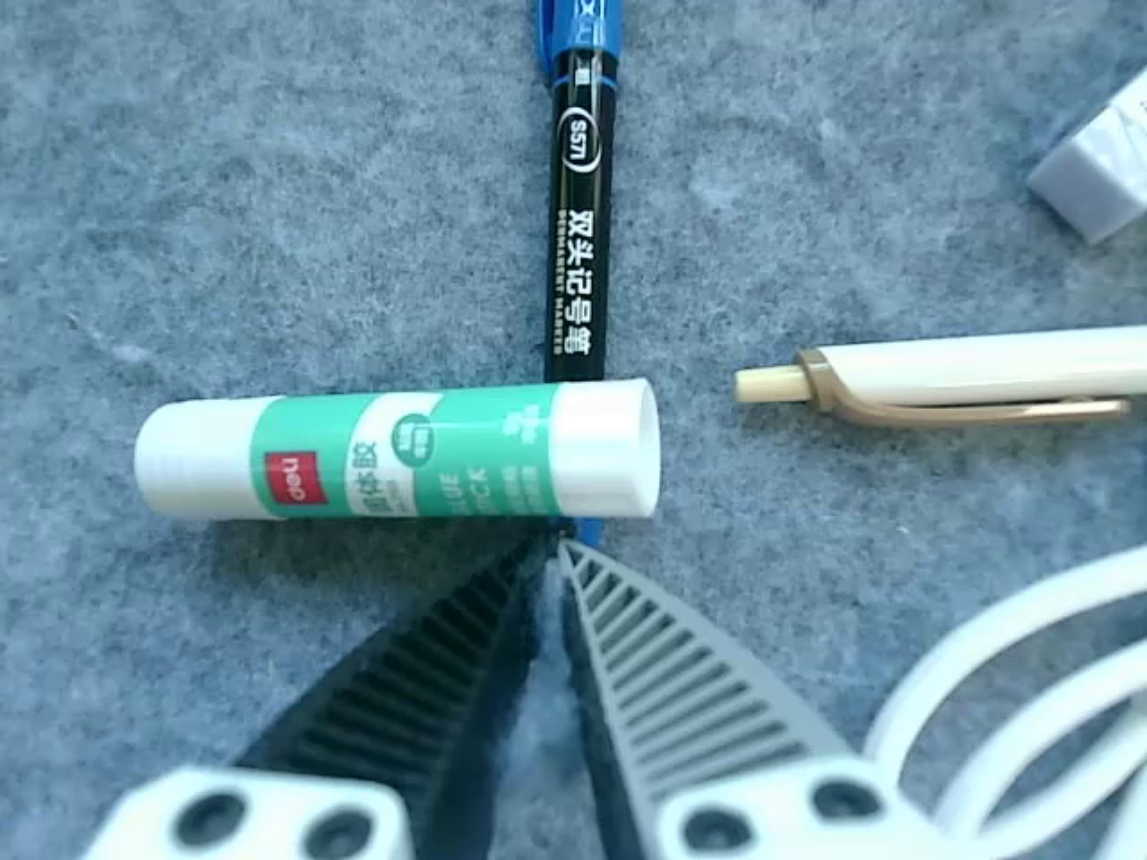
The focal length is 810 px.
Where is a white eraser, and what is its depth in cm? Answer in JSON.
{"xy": [1094, 171], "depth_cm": 12.8}
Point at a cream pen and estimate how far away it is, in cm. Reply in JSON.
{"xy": [968, 380], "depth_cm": 12.7}
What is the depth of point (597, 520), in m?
0.134
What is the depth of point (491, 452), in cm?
11.6
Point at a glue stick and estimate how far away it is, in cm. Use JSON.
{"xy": [396, 459], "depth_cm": 11.8}
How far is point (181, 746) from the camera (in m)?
0.142
